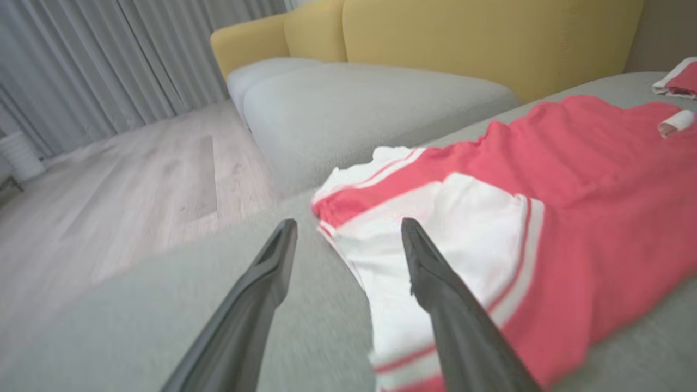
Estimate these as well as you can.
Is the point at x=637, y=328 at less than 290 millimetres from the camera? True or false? True.
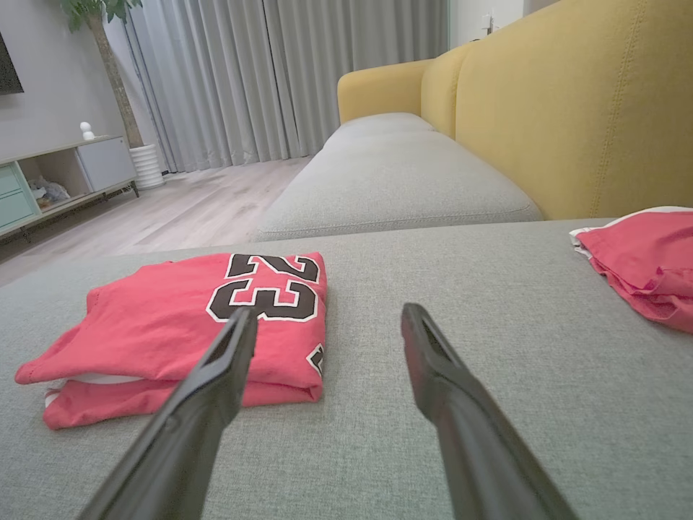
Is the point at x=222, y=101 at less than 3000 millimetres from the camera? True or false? False.
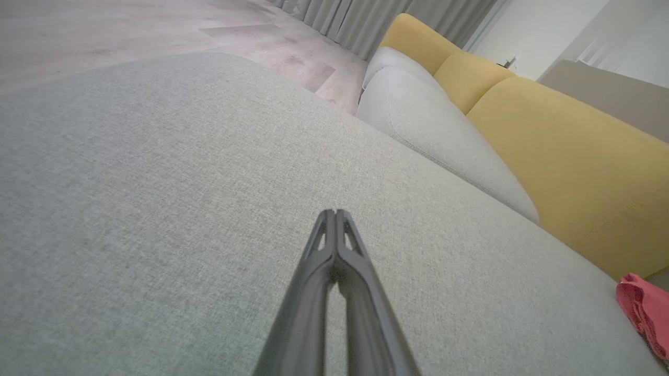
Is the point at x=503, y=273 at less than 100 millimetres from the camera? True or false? False.
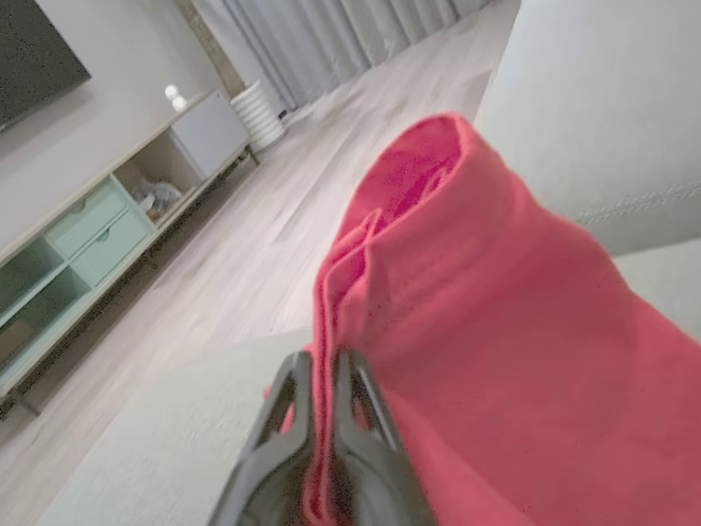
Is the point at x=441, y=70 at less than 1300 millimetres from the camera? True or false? False.
